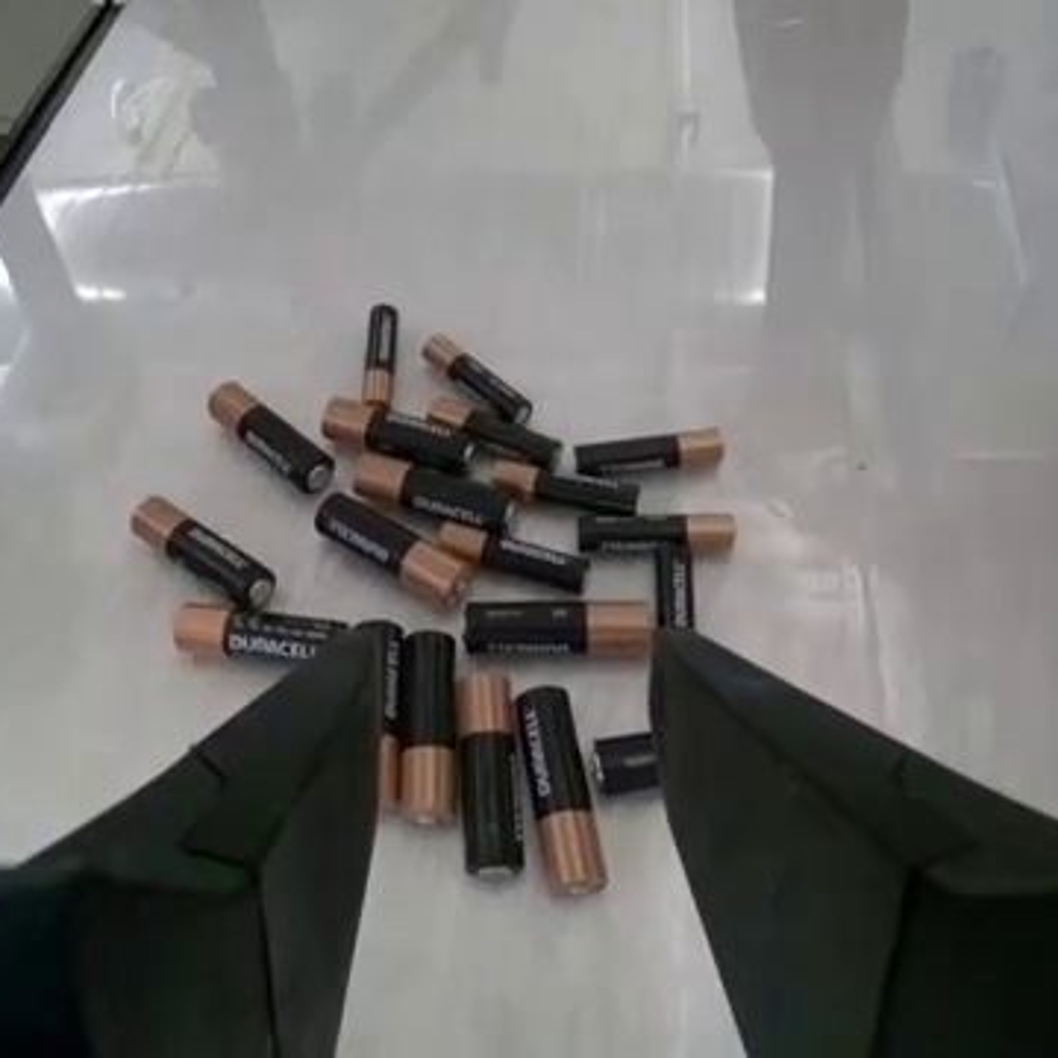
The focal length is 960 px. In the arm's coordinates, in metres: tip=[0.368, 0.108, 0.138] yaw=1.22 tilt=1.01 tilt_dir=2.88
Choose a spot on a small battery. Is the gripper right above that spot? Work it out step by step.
Small battery: at (486, 718)
Spot straight below the gripper: (559, 957)
Error right in the image ≈ -0.013 m
Error up in the image ≈ 0.052 m
Image right, in the arm's axes = (cos(yaw), sin(yaw)) = (cos(1.22), sin(1.22)) = (0.344, 0.939)
Image up, in the arm's axes = (-sin(yaw), cos(yaw)) = (-0.939, 0.344)
Move = error right * image right + error up * image up = -0.013 * (0.344, 0.939) + 0.052 * (-0.939, 0.344) = (-0.053, 0.006) m
Target = tip + move = (0.368, 0.108) + (-0.053, 0.006) = (0.315, 0.114) m
Distance to move = sqrt((-0.053)^2 + 0.006^2) = 0.053 m
Lined up (within 0.02 m)? 0.053 >= 0.02, so no
